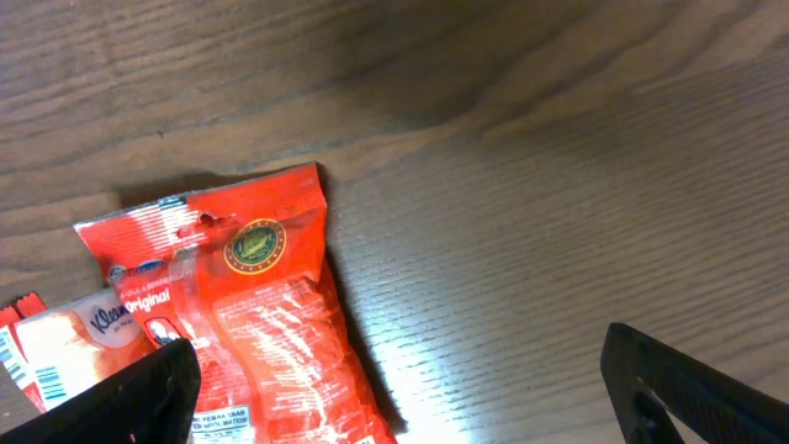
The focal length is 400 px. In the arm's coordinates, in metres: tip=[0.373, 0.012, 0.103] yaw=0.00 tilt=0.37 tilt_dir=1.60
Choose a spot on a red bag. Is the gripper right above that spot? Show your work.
Red bag: at (210, 254)
Going straight down, the gripper lands at: (394, 275)
Offset right in the image ~ -0.083 m
Offset up in the image ~ 0.014 m
Image right, in the arm's axes = (cos(yaw), sin(yaw)) = (cos(0.00), sin(0.00)) = (1.000, 0.000)
Image up, in the arm's axes = (-sin(yaw), cos(yaw)) = (0.000, 1.000)
Move = offset right * image right + offset up * image up = -0.083 * (1.000, 0.000) + 0.014 * (0.000, 1.000) = (-0.083, 0.014) m
Target = tip + move = (0.373, 0.012) + (-0.083, 0.014) = (0.290, 0.026) m
Length of the move = sqrt((-0.083)**2 + 0.014**2) = 0.084 m
Lined up (within 0.02 m)? 0.084 >= 0.02, so no
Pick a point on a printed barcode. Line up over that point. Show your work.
Printed barcode: at (51, 384)
Going straight down, the gripper lands at: (394, 275)
Offset right in the image ~ -0.138 m
Offset up in the image ~ -0.036 m
Image right, in the arm's axes = (cos(yaw), sin(yaw)) = (cos(0.00), sin(0.00)) = (1.000, 0.000)
Image up, in the arm's axes = (-sin(yaw), cos(yaw)) = (0.000, 1.000)
Move = offset right * image right + offset up * image up = -0.138 * (1.000, 0.000) + (-0.036) * (0.000, 1.000) = (-0.138, -0.036) m
Target = tip + move = (0.373, 0.012) + (-0.138, -0.036) = (0.235, -0.024) m
Length of the move = sqrt((-0.138)**2 + (-0.036)**2) = 0.143 m
Lined up already (within 0.02 m)? 0.143 >= 0.02, so no
